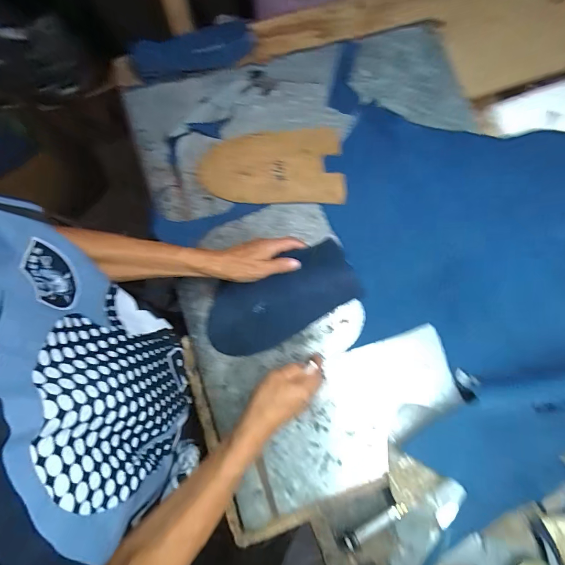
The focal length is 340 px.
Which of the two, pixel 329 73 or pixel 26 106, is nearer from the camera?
pixel 329 73

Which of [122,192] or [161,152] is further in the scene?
[122,192]

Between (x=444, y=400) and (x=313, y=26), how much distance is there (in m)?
0.74

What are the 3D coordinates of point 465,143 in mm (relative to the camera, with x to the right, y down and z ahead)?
(352, -266, 652)

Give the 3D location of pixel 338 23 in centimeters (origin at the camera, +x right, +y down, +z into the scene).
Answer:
(11.3, -52.4, 68.7)

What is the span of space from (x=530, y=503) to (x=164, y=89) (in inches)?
37.47

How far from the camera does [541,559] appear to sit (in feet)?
1.72

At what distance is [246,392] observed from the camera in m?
0.54

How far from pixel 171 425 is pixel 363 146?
22.27 inches

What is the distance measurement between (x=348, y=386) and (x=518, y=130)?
570 millimetres

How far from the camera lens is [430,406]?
0.55 meters

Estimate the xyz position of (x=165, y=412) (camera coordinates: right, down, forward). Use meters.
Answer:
(-0.136, 0.151, 0.396)

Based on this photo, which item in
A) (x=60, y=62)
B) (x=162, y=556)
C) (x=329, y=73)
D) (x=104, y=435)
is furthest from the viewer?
(x=60, y=62)

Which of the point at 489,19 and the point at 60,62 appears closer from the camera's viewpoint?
the point at 489,19

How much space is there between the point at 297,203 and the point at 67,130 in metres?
1.32

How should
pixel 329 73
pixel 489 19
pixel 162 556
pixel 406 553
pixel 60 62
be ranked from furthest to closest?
pixel 60 62 → pixel 489 19 → pixel 329 73 → pixel 406 553 → pixel 162 556

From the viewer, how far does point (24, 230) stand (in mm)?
305

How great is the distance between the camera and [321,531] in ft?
1.74

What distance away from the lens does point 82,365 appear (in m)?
0.30

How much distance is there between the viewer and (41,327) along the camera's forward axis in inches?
11.09

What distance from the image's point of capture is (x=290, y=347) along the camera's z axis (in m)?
0.56

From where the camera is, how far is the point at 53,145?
144.1 centimetres

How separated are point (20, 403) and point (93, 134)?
1616 mm
